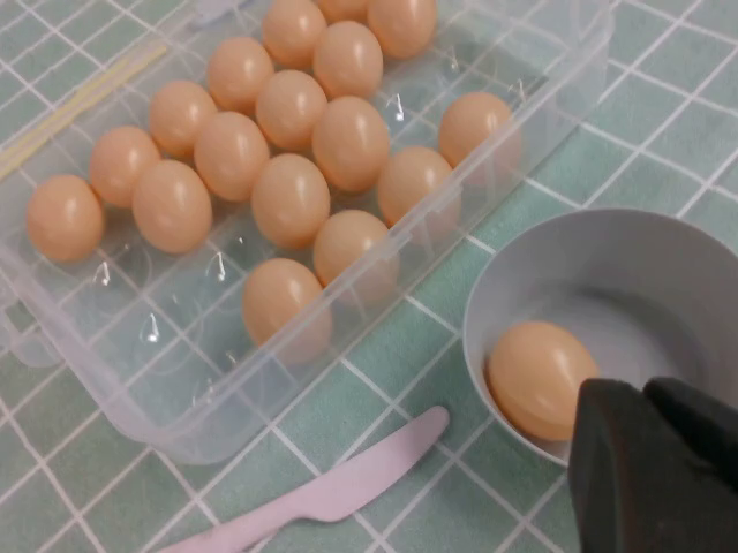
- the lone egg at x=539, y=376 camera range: 0.28 meters
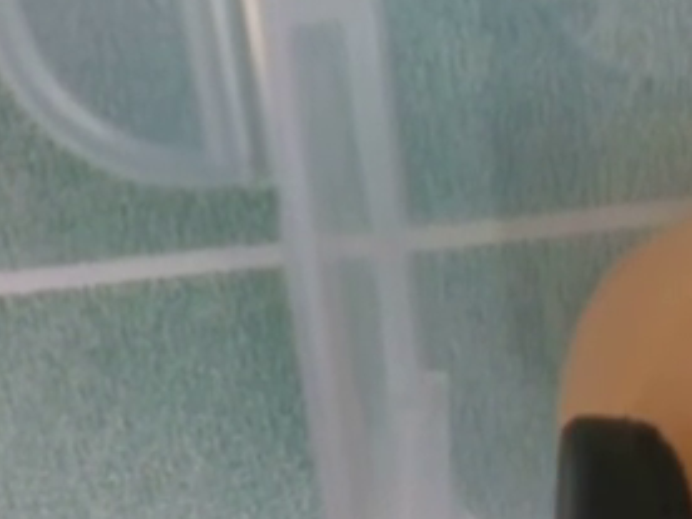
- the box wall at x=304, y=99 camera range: 0.16 meters
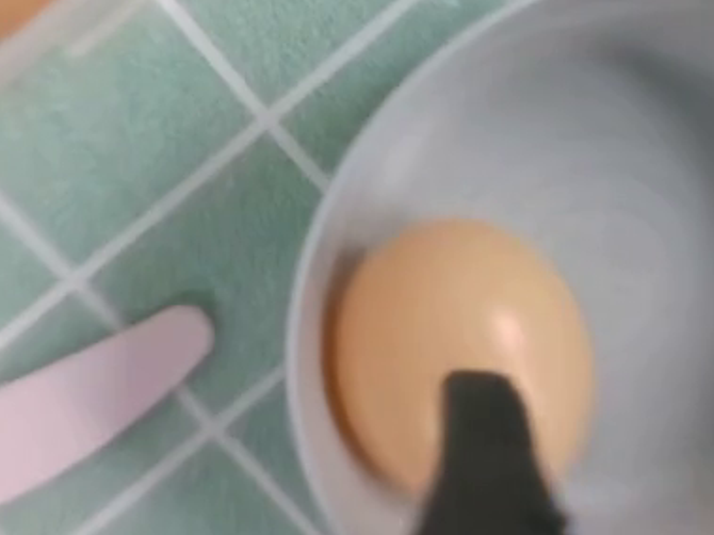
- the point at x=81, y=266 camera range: 0.22 meters
